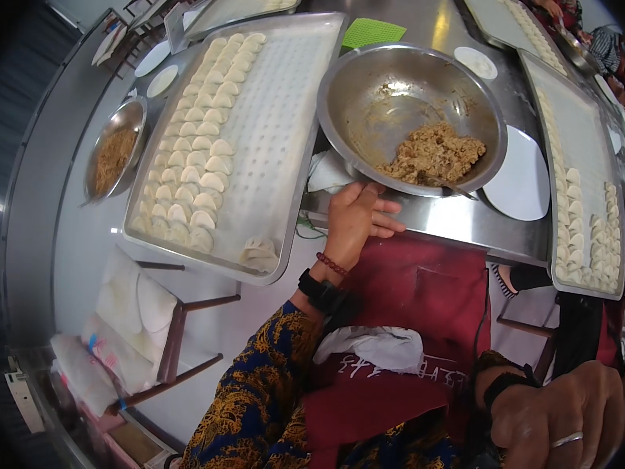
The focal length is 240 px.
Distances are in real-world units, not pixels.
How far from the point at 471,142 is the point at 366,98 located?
0.198 metres

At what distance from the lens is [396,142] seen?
1.170 ft

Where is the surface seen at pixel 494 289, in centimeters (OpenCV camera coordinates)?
(74.6, 22.6, 76.2)

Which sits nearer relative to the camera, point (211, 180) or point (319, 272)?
point (319, 272)

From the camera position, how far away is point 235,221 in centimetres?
36.9

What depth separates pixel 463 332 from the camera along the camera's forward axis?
0.308 meters

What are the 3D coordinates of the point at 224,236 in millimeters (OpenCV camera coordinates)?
(-139, 3, 363)

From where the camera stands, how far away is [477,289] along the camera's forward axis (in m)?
0.361

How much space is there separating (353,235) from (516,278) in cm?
91.2

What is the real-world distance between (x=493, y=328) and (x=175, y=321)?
1242 mm

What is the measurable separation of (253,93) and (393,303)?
47.7 centimetres

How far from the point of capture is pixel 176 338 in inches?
23.34

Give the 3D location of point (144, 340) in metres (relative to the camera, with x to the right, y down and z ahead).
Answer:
(-0.488, 0.303, 0.515)

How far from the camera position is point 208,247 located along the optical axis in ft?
1.180

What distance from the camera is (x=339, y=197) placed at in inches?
12.14

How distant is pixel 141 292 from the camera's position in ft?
1.779

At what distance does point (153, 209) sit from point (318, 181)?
0.323 meters

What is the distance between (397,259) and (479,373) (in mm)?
271

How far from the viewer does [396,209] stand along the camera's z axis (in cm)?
33.7
